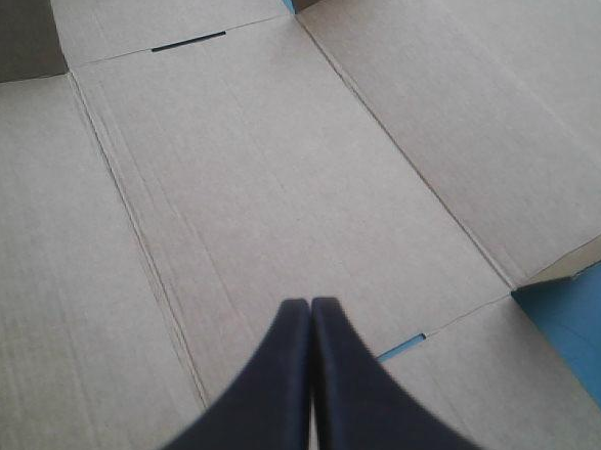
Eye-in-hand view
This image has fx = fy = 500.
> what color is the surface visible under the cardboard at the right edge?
blue
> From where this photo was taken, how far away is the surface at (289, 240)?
0.294 m.
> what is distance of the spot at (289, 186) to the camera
0.315 m.
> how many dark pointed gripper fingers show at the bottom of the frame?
two
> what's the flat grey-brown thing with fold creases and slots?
unfolded cardboard
